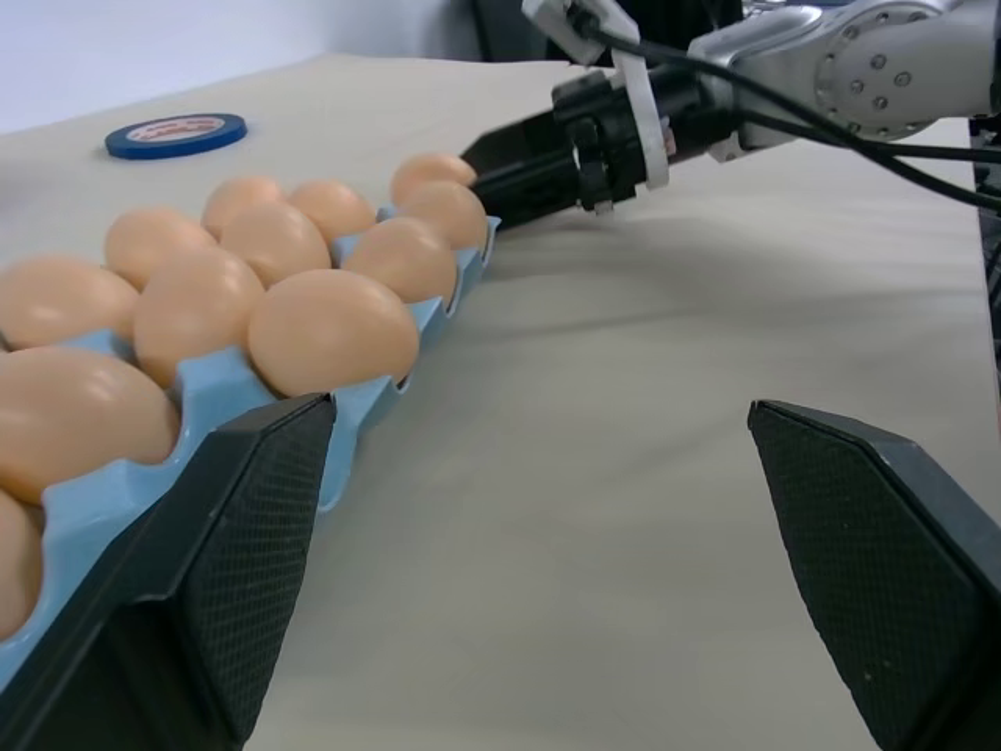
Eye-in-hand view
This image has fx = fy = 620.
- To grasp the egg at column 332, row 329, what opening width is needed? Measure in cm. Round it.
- 5 centimetres
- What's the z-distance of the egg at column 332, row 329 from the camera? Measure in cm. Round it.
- 18 centimetres
